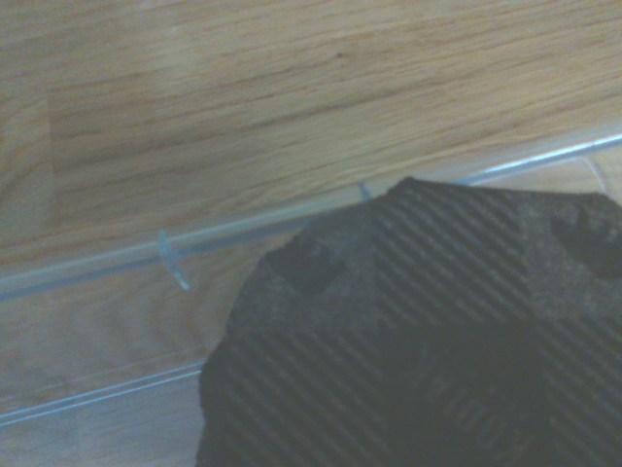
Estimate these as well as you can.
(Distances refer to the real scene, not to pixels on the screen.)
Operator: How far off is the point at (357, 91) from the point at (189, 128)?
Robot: 60 millimetres
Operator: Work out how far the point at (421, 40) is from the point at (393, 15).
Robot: 14 millimetres
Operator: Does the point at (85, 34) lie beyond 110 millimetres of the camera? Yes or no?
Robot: Yes
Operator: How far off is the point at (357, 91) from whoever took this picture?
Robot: 206 millimetres
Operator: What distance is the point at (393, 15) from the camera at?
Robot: 215 millimetres
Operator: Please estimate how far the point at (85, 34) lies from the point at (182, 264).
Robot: 93 millimetres
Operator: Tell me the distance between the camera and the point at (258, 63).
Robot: 209 millimetres
